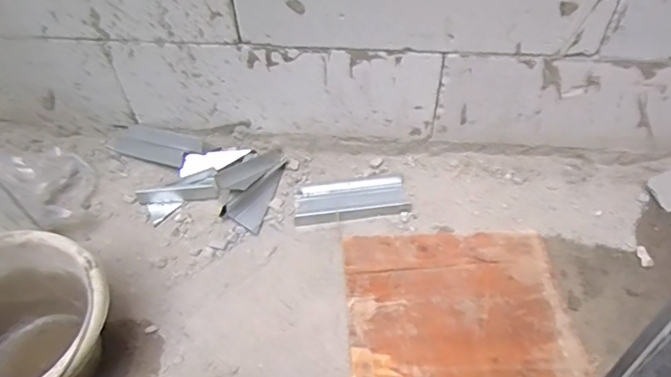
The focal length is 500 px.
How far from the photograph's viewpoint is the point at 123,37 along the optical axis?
87.9 cm

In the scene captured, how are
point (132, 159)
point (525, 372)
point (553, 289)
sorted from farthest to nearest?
point (132, 159), point (553, 289), point (525, 372)

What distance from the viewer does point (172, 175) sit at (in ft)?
3.28

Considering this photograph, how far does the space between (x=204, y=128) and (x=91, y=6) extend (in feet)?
0.94

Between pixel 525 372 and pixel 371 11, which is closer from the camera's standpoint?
pixel 525 372

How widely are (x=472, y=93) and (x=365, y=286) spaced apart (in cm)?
39.8

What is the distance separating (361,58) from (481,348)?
1.701 ft

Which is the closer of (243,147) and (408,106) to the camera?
(408,106)

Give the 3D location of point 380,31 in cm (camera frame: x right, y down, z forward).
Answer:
(7.5, -26.2, 83.5)

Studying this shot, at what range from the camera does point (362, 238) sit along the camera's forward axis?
891mm

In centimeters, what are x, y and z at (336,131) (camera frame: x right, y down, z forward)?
(0.4, -11.7, 101.8)

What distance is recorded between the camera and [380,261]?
846 millimetres

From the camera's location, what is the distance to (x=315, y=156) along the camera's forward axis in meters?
1.03

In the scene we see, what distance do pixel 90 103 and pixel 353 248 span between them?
636 millimetres

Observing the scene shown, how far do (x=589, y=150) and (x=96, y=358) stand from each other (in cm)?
95.6

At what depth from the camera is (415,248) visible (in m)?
0.86

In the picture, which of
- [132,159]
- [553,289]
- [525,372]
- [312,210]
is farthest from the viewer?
[132,159]

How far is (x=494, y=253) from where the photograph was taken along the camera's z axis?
844 mm

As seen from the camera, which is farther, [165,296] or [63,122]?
[63,122]

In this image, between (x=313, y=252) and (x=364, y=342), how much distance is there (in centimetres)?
19.3

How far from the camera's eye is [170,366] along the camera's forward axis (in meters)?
0.75

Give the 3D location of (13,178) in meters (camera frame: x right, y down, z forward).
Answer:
(-0.645, -0.020, 1.019)

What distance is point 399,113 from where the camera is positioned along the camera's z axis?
96.6cm
